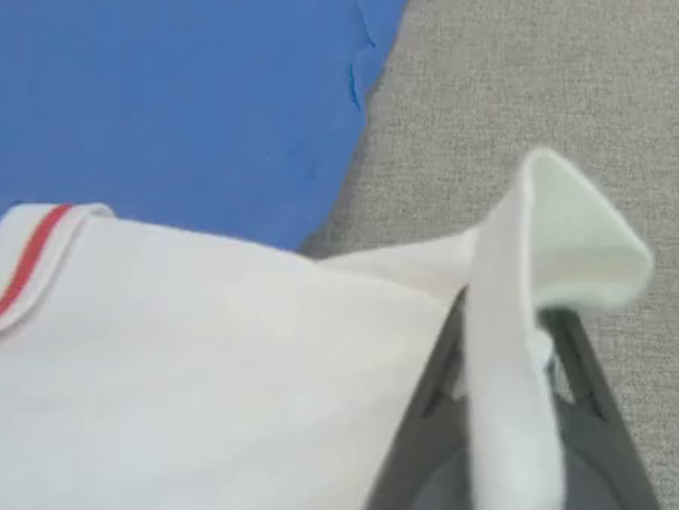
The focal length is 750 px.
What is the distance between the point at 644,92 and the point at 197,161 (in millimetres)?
163

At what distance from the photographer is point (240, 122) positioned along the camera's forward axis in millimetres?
282

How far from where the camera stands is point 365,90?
0.929 feet

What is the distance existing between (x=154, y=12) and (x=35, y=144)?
0.254ft

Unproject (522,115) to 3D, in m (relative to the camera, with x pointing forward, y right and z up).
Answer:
(0.266, 0.066, 0.051)

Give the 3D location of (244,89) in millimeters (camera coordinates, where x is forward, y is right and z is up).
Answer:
(292, -34, 62)

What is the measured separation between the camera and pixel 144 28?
1.060 ft

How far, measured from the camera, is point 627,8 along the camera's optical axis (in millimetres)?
297

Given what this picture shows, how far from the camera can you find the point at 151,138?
284 mm

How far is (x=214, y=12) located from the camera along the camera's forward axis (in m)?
0.323

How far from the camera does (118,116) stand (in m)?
0.295

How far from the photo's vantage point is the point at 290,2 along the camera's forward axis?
320 mm

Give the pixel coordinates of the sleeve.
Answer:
(121, 483)
